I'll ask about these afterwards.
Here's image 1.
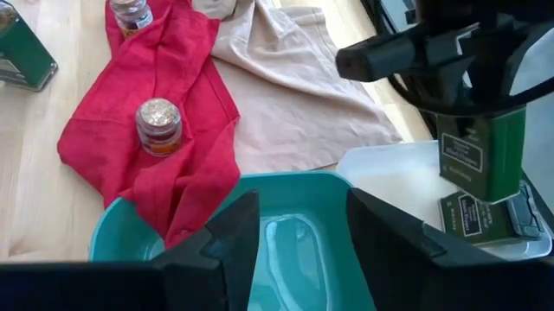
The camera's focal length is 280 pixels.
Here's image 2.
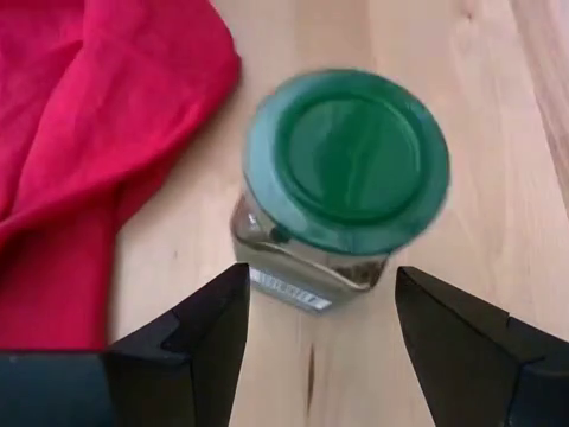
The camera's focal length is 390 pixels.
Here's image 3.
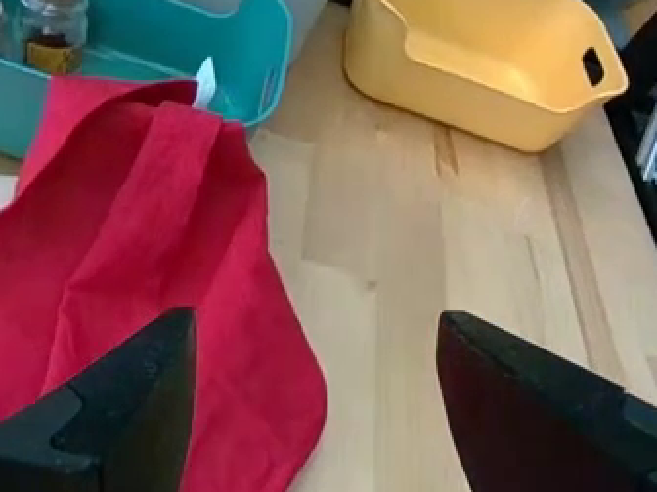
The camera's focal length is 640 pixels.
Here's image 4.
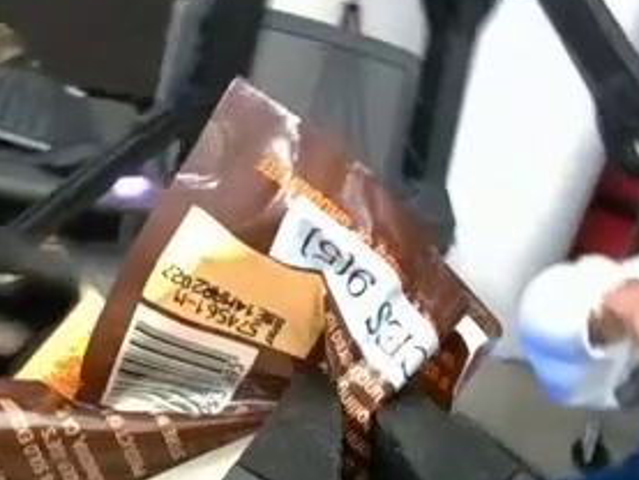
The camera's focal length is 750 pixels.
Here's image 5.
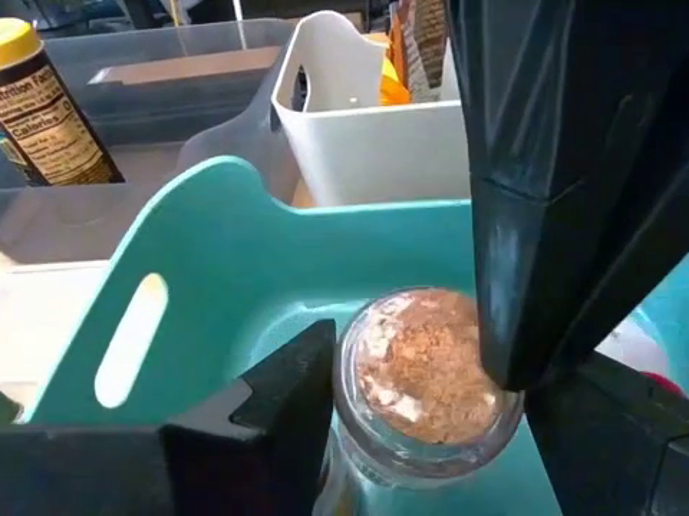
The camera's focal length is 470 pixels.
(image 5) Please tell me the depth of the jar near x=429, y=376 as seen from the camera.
About 8.5 centimetres

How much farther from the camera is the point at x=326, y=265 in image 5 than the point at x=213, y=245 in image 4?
11.4 centimetres

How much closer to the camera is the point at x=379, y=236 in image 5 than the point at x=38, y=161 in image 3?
4.9 centimetres

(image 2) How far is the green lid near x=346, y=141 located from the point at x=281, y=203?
About 2.0 centimetres

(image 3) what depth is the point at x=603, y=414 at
About 7.3 centimetres

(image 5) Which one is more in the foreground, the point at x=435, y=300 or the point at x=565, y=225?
The point at x=565, y=225

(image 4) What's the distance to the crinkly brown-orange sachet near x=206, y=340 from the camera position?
About 10.3 centimetres

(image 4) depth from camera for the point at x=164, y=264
About 10.4 centimetres

